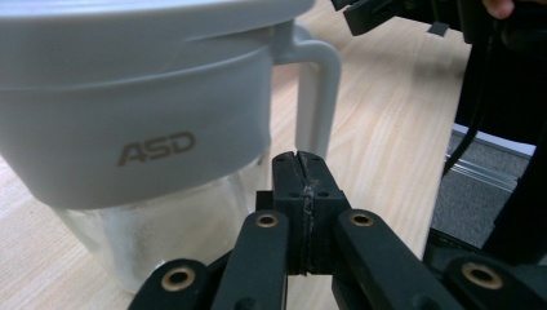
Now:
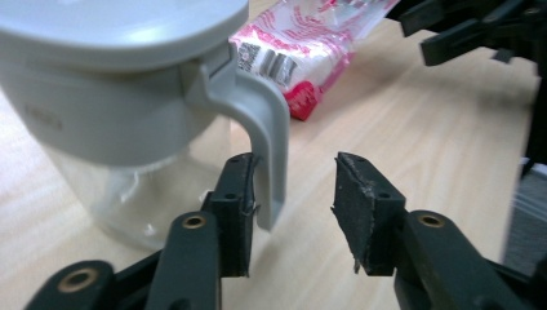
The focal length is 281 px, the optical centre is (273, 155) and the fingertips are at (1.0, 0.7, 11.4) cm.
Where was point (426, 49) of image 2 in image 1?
[349, 17]
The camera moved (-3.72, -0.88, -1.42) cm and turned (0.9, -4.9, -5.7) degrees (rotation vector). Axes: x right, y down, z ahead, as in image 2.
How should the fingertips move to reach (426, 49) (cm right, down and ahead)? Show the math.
In image 1: (349, 17)
Lens distortion: small
Without the rotation = (349, 17) rotated by (-0.9, 4.9, 5.7) degrees = (388, 28)
Parallax in x = 388 - 426 = -38 px
Pixels from centre = 388 - 273 = 115 px
Depth = (focal length · move right - pixels from centre · move ahead) / parallax = (281 · (-3.72) - 115 · (-1.42)) / (-38) = (-1045.32 - (-163.3)) / (-38) = -882.02 / (-38) = 23.2 cm
Right of the camera = (x - centre x) · depth / focal length = (426 - 273) · 23.2 / 281 = 12.6 cm
Down from the camera = (y - centre y) · depth / focal length = (49 - 155) · 23.2 / 281 = -8.8 cm
From the fingertips = (right, down, depth) - fingertips = (12.6, -8.8, 23.2) - (1.0, 0.7, 11.4) = (11.6, -9.5, 11.8) cm
Between the fingers? no
